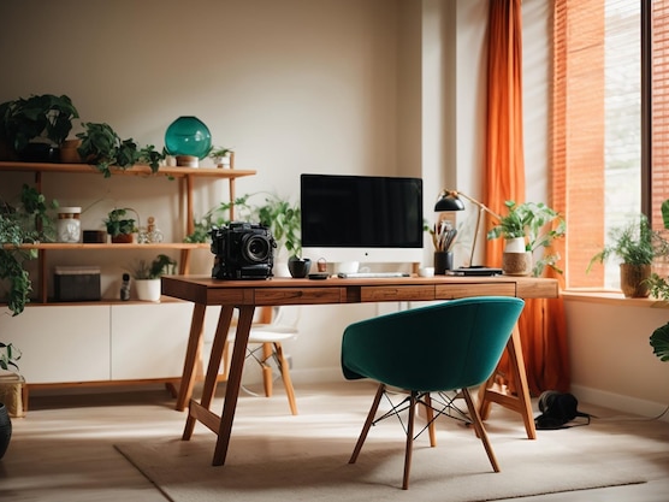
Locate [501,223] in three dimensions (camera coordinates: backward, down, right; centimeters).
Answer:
(-477, -14, 87)

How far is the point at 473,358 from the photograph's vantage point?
3.39m

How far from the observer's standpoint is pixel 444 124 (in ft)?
18.7

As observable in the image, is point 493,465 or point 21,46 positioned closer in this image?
point 493,465

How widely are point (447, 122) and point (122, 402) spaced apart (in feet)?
8.38

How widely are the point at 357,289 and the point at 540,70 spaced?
7.85ft

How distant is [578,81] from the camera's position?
212 inches

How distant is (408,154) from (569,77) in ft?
3.61

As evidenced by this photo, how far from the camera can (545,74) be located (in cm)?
555

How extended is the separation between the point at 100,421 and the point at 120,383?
1.63 ft

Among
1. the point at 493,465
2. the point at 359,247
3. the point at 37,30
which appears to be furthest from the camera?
the point at 37,30

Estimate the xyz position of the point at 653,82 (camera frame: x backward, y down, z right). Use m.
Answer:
(-4.85, -0.89, 1.69)

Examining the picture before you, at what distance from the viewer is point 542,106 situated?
5559mm

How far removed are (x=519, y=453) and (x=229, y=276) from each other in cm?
143

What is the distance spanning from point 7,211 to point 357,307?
88.6 inches

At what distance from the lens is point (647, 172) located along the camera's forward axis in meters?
4.88

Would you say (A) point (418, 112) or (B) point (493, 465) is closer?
(B) point (493, 465)

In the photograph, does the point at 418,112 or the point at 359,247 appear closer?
the point at 359,247

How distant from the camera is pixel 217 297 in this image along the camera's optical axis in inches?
140

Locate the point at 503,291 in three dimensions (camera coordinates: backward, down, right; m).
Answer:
(-4.13, 0.18, 0.76)

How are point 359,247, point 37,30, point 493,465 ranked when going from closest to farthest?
point 493,465 < point 359,247 < point 37,30

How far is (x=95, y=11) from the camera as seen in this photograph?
17.5 feet

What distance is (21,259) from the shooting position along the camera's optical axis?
5.11 metres
